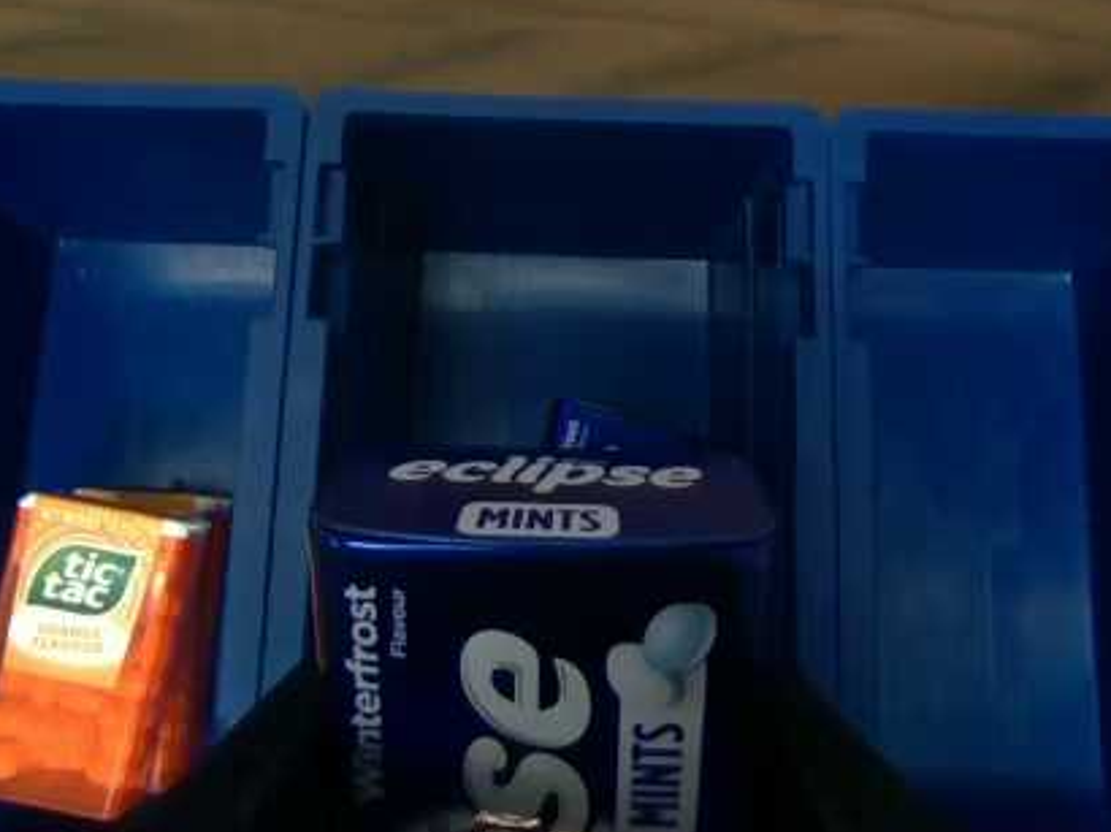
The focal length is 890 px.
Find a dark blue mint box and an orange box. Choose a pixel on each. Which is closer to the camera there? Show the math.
Dark blue mint box: pixel (540, 584), depth: about 7.1 cm
Orange box: pixel (77, 705), depth: about 18.6 cm
Depths: 7.1 < 18.6
Answer: dark blue mint box
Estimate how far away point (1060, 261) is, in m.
0.24
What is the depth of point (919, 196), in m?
0.20
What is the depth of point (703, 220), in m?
0.22
